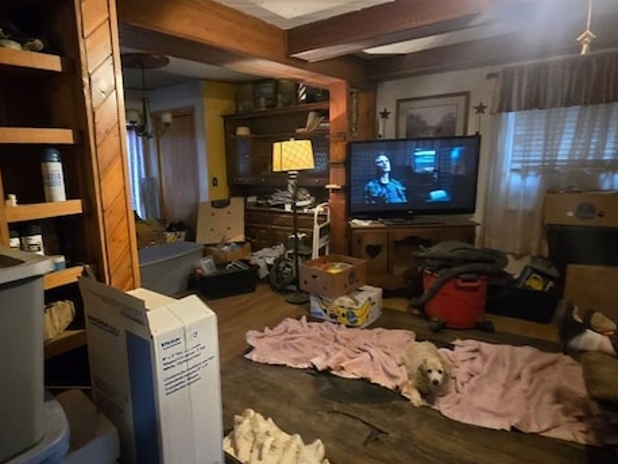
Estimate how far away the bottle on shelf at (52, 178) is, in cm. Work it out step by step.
Endpoints: (49, 147), (56, 202)
Physical size ~ 16.8 cm
Apparent size = sqrt((56 - 49)**2 + (202 - 147)**2) = 55 px
Focal length ~ 390 px
Distance = focal length * physical size / apparent size = 390 * 16.8 / 55 = 119.1 cm
